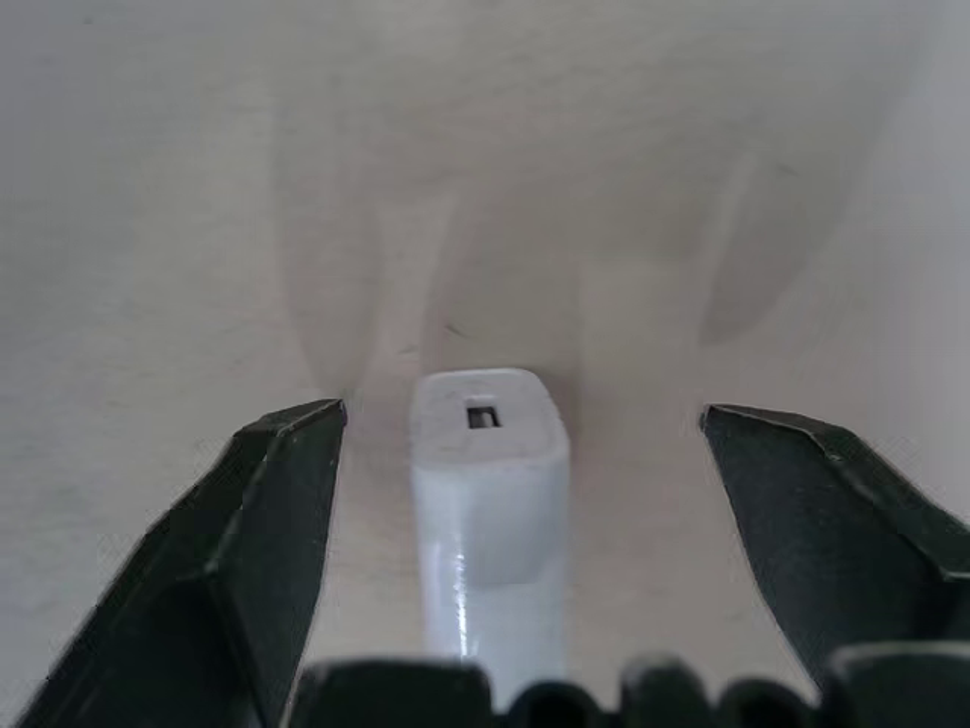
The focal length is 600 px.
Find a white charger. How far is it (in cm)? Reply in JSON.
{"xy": [488, 455], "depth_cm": 8.6}
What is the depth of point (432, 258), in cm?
10.4
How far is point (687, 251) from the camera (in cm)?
10.6
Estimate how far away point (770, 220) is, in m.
0.11
